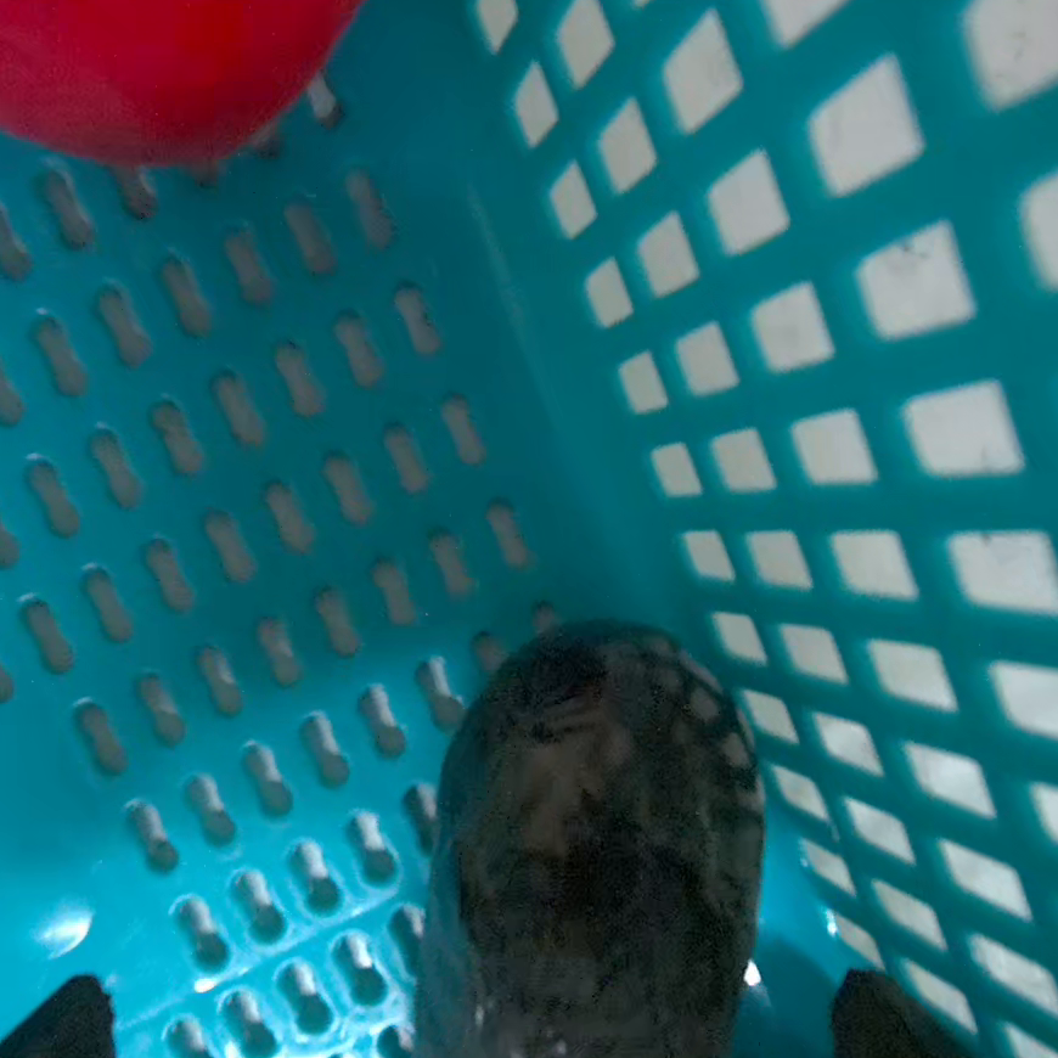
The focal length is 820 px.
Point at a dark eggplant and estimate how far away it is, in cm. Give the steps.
Location: (595, 859)
Edge pixels: (420, 952), (742, 993)
Apparent size = sqrt((742 - 420)**2 + (993 - 952)**2) = 325 px
True size ~ 3.5 cm
Depth = focal length * true size / apparent size = 820 * 3.5 / 325 = 8.8 cm
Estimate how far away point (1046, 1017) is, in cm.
8.0
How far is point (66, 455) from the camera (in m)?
0.111
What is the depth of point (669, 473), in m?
0.100
